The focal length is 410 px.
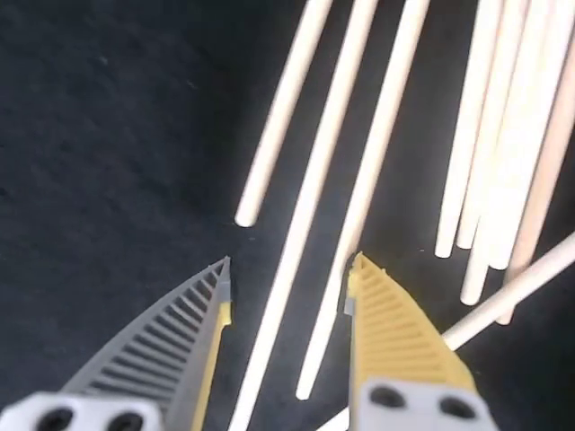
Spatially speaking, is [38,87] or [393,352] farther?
[38,87]

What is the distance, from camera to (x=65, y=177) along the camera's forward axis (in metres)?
0.14

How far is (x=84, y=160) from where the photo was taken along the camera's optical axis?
142mm

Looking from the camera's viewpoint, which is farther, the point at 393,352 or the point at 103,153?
the point at 103,153

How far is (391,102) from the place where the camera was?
0.12 metres

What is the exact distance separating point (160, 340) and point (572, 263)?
123mm

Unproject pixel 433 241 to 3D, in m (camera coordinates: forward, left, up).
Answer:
(0.132, -0.050, -0.010)

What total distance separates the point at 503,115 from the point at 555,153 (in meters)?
0.02

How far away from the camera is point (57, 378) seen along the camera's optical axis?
0.17 meters

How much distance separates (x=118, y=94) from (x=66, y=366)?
11.5cm

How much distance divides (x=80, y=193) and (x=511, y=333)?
156 mm

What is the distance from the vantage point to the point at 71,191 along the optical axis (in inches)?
5.74

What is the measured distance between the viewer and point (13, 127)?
0.14 m

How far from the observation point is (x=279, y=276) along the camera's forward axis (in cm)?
14.3

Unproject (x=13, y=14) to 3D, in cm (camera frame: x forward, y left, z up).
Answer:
(13.1, 8.5, 6.3)

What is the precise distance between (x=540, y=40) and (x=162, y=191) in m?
0.12

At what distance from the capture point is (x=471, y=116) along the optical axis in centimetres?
11.9

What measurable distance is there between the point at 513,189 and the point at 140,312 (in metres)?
0.14

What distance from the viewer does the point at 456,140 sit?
0.400 feet

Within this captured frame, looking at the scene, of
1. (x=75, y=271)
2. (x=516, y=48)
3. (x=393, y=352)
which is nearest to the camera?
(x=393, y=352)

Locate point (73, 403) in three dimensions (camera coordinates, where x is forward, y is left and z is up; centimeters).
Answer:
(7.0, 3.5, -3.3)

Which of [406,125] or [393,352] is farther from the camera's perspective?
[406,125]

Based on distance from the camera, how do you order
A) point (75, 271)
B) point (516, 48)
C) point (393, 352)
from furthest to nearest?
point (75, 271), point (516, 48), point (393, 352)
